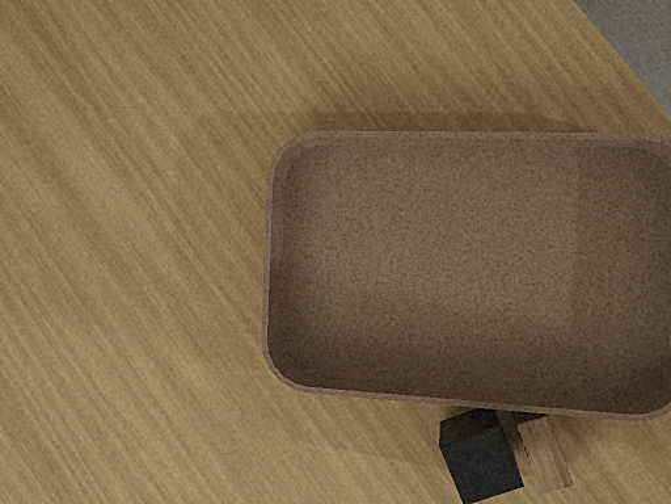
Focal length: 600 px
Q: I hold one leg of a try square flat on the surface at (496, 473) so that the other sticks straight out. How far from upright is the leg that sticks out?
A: 0°
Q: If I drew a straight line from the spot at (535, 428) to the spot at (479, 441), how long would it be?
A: 43 millimetres
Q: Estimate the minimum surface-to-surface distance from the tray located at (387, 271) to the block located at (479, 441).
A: 4 millimetres
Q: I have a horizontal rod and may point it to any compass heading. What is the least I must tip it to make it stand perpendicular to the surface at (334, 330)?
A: 90°
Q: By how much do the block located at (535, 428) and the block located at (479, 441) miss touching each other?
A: 8 millimetres
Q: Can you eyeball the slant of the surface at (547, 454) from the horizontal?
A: 0°
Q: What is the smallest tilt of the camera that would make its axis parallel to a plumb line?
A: 10°
